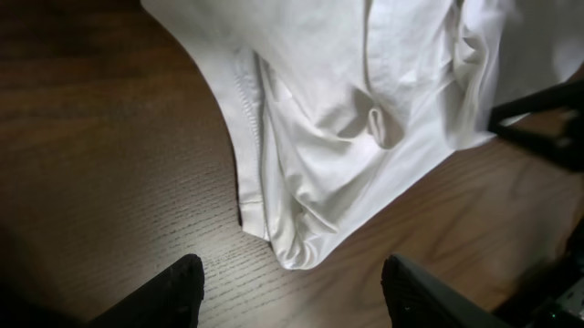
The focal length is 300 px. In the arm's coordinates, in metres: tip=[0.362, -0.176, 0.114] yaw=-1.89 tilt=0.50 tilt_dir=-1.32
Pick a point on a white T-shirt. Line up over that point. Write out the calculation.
White T-shirt: pixel (358, 83)
Where the gripper would land: (217, 181)
Gap right in the image ~ 0.100 m
Gap up in the image ~ 0.068 m
Image right, in the arm's axes = (cos(yaw), sin(yaw)) = (cos(-1.89), sin(-1.89)) = (-0.314, -0.949)
Image up, in the arm's axes = (-sin(yaw), cos(yaw)) = (0.949, -0.314)
Move = gap right * image right + gap up * image up = 0.100 * (-0.314, -0.949) + 0.068 * (0.949, -0.314) = (0.033, -0.116) m
New position = tip + move = (0.362, -0.176) + (0.033, -0.116) = (0.395, -0.292) m
Length of the move = sqrt(0.033**2 + (-0.116)**2) = 0.121 m
Lined up to begin with (within 0.02 m)? 0.121 >= 0.02, so no
